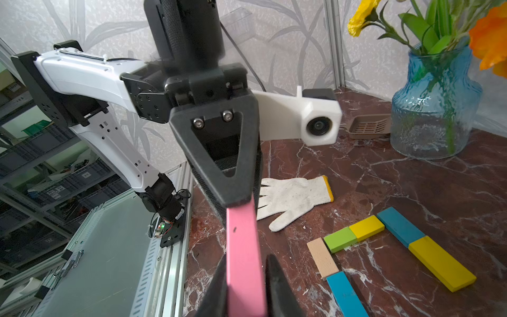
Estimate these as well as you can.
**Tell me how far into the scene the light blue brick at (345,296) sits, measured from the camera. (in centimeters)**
26.0 cm.

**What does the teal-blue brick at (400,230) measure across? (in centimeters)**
Maybe 3.5 cm.

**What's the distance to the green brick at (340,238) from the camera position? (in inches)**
It's 12.6 in away.

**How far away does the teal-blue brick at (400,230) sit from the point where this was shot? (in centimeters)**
Approximately 29.1 cm.

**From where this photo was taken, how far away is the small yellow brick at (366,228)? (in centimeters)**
Around 31.6 cm.

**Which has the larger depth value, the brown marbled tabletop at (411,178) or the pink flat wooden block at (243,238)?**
The brown marbled tabletop, it's more distant.

